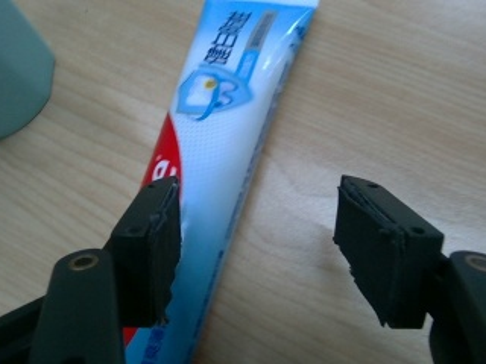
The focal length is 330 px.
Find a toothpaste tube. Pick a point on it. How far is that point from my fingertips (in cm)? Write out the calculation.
Where the fingertips would meet: at (256, 200), depth ≈ 11.2 cm
Toothpaste tube: at (251, 31), depth ≈ 14.6 cm
Ahead = object depth - fingertip depth = 14.6 - 11.2 = 3.4 cm
Right of the fingertips ≈ 0.1 cm
Down from the fingertips ≈ -7.4 cm
Distance = √(ahead² + right² + down²) = √(3.4² + 0.1² + (-7.4)²) = 8.1 cm
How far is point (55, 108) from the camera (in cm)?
18.0
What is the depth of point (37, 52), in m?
0.174
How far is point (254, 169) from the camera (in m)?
0.133
